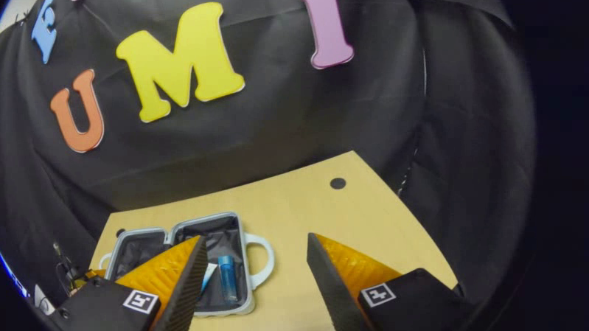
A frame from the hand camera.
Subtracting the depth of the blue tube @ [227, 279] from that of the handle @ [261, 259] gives 86 millimeters.
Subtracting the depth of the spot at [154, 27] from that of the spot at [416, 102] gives 317 millimeters.
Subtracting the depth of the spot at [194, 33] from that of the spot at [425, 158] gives 489 millimeters.
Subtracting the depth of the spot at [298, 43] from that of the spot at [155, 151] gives 131 millimeters.
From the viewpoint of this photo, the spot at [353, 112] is 717 millimeters away.
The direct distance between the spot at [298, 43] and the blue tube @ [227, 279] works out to 690 millimeters.
